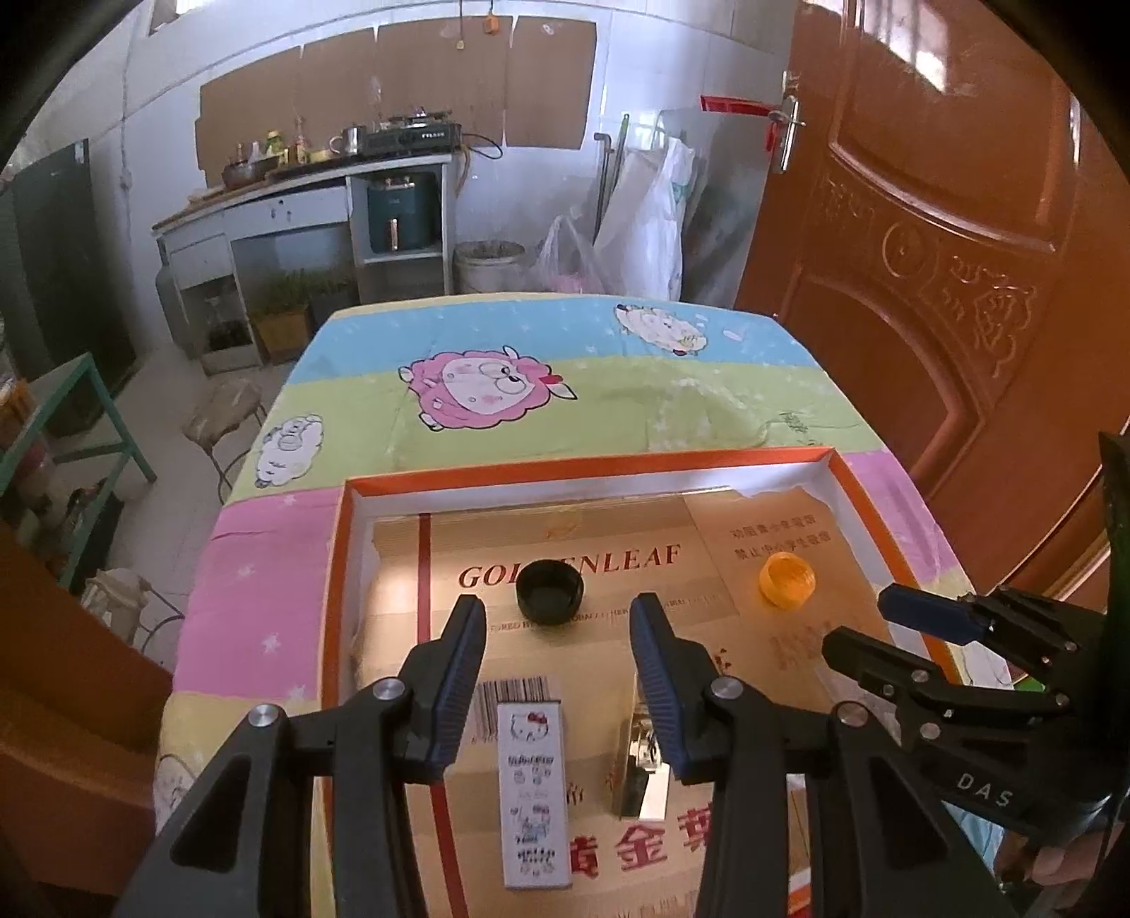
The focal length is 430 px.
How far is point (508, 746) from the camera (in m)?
0.142
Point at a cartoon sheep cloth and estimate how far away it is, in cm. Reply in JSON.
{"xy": [477, 390], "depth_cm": 31.3}
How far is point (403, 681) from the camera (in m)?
0.079
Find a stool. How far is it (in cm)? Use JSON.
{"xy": [233, 400], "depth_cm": 87.4}
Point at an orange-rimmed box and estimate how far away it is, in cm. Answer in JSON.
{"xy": [818, 469], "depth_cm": 25.7}
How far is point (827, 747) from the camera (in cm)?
6.0
